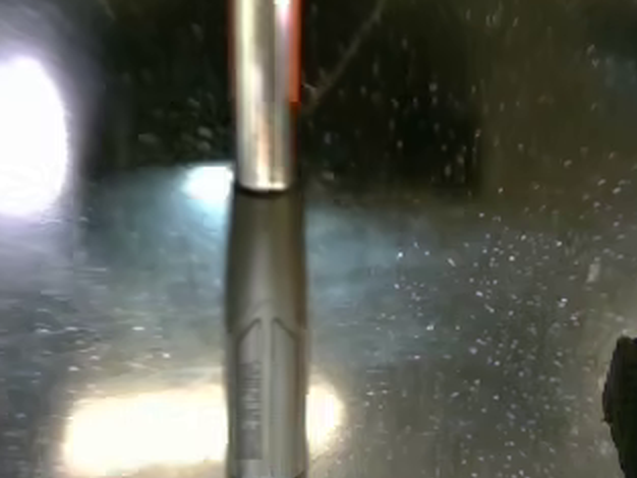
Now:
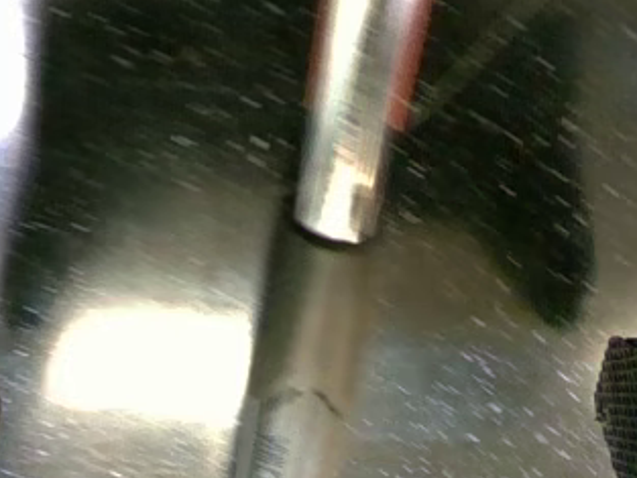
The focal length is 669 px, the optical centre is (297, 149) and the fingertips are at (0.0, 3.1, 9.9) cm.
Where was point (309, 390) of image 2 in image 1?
[269, 319]
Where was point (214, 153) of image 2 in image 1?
[172, 145]
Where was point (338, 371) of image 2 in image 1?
[289, 299]
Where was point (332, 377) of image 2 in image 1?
[285, 305]
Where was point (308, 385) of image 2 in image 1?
[268, 315]
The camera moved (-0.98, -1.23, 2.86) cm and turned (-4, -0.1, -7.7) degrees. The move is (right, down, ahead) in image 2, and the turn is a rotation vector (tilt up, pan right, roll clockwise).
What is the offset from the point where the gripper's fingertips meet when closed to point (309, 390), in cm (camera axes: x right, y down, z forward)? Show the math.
In image 1: (269, 319)
Lens distortion: small
With the camera's turn undone = (269, 319) rotated by (4, 0.1, 7.7) degrees = (251, 265)
Disparity in y = 265 - 390 = -125 px
Pixels from centre = 265 - 149 = 116 px
Depth = (focal length * move down - pixels from centre * move ahead) / disparity = (669 * (-1.23) - 116 * 2.86) / (-125) = (-822.87 - 331.76) / (-125) = -1154.63 / (-125) = 9.2 cm
Right of the camera = (x - centre x) * depth / focal length = (309 - 297) * 9.2 / 669 = 0.2 cm
Down from the camera = (y - centre y) * depth / focal length = (390 - 149) * 9.2 / 669 = 3.3 cm
Offset = (right, down, depth) - fingertips = (0.2, 3.3, 9.2) - (0.0, 3.1, 9.9) = (0.2, 0.2, -0.7) cm
Would the fingertips close on that exact spot? yes
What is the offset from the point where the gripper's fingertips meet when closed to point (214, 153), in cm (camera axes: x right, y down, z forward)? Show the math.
In image 1: (172, 145)
Lens distortion: small
With the camera's turn undone = (172, 145) rotated by (4, 0.1, 7.7) degrees = (178, 82)
Disparity in y = 82 - 153 = -71 px
Pixels from centre = 82 - 149 = -67 px
Depth = (focal length * move down - pixels from centre * move ahead) / disparity = (669 * (-1.23) - (-67) * 2.86) / (-71) = (-822.87 - (-191.62)) / (-71) = -631.25 / (-71) = 8.9 cm
Right of the camera = (x - centre x) * depth / focal length = (214 - 297) * 8.9 / 669 = -1.1 cm
Down from the camera = (y - centre y) * depth / focal length = (153 - 149) * 8.9 / 669 = 0.1 cm
Offset = (right, down, depth) - fingertips = (-1.1, 0.1, 8.9) - (0.0, 3.1, 9.9) = (-1.1, -3.0, -1.0) cm
Would the fingertips close on that exact spot? no
